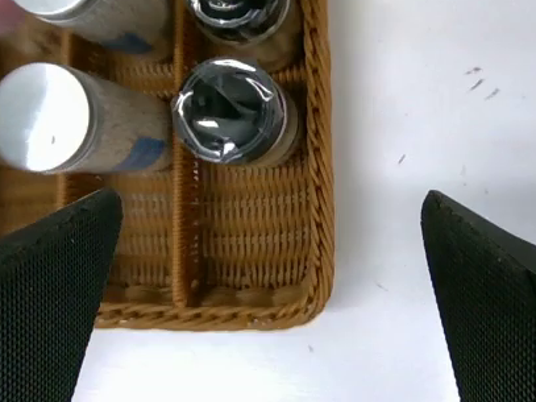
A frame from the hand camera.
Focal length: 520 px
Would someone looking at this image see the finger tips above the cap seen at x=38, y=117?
No.
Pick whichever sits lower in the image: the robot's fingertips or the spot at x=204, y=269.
In the image, the spot at x=204, y=269 appears lower than the robot's fingertips.
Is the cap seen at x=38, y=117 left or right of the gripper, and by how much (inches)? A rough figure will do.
Roughly 5in to the left.
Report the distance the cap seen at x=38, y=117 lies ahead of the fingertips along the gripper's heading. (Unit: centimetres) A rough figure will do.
The cap seen at x=38, y=117: 9cm.
